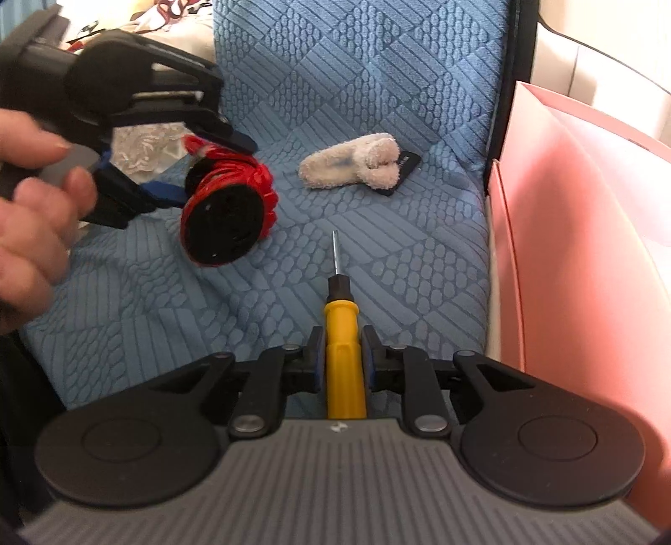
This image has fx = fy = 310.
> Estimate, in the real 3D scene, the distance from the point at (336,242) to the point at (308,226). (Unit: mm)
31
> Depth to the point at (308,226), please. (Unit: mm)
243
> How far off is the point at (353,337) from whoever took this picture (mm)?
125
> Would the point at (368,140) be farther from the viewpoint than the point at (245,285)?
Yes.
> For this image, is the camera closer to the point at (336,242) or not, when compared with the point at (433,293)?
No.
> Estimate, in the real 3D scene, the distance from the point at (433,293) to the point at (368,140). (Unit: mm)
159
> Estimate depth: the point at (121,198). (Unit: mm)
167
